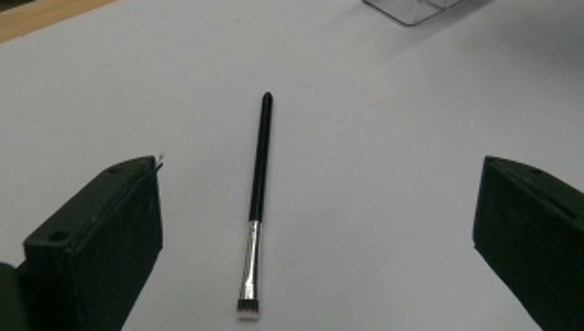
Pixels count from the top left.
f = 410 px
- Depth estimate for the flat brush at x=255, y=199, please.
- About 22.2 cm.
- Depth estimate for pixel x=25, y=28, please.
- About 36.6 cm.
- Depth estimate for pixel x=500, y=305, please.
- About 19.2 cm.
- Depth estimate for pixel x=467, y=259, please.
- About 20.6 cm.
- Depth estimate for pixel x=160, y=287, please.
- About 19.6 cm.
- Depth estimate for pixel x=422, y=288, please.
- About 19.6 cm.
